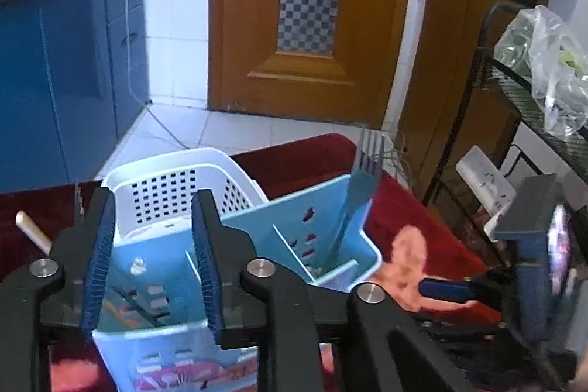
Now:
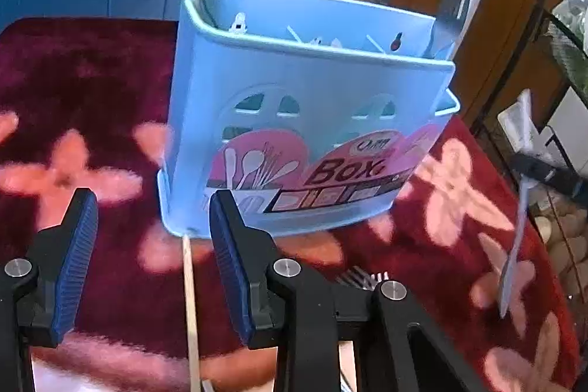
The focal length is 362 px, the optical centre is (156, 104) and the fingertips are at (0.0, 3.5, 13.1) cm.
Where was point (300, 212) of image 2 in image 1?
[235, 380]
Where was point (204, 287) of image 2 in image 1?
out of view
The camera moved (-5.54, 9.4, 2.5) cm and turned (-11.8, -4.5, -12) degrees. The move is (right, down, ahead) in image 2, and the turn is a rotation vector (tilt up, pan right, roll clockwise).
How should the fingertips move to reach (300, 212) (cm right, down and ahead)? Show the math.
In image 1: (235, 380)
Lens distortion: too large to triangulate
Estimated depth ≈ 20.7 cm
Right of the camera ≈ 9.0 cm
Down from the camera ≈ 6.8 cm
From the fingertips = (right, down, depth) - fingertips = (9.0, 6.8, 20.7) - (0.0, 3.5, 13.1) = (9.0, 3.3, 7.6) cm
Between the fingers? no
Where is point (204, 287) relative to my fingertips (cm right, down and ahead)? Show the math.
In image 1: out of view, so can't triangulate
Estimated depth ≈ 18.7 cm
Right of the camera ≈ 2.7 cm
Down from the camera ≈ 10.5 cm
From the fingertips = (right, down, depth) - fingertips = (2.7, 10.5, 18.7) - (0.0, 3.5, 13.1) = (2.7, 7.0, 5.6) cm
Between the fingers? no
